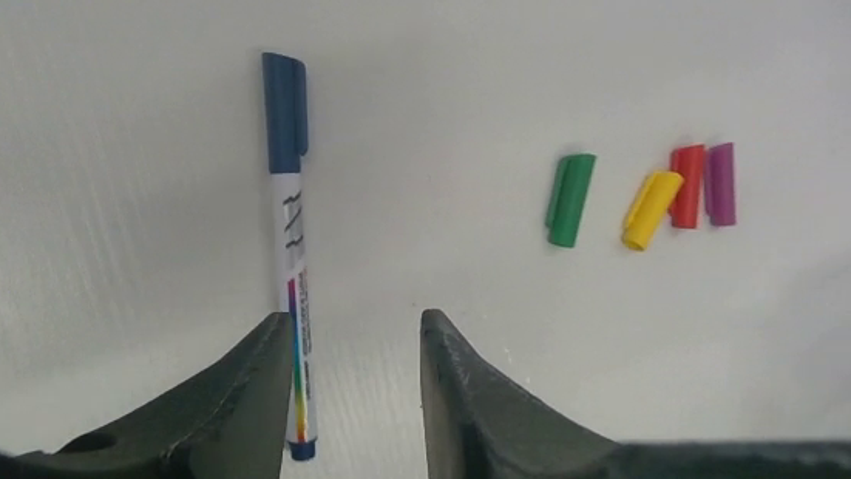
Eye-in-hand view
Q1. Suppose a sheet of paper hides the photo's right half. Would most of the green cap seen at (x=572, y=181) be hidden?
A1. yes

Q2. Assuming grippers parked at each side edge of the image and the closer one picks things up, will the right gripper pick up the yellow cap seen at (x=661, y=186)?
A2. yes

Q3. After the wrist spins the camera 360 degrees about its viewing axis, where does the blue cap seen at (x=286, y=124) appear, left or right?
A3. left

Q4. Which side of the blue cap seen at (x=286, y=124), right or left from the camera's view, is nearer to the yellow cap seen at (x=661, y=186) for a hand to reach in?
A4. right

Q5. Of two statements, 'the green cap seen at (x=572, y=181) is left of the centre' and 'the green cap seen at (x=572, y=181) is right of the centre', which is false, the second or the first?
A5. the first

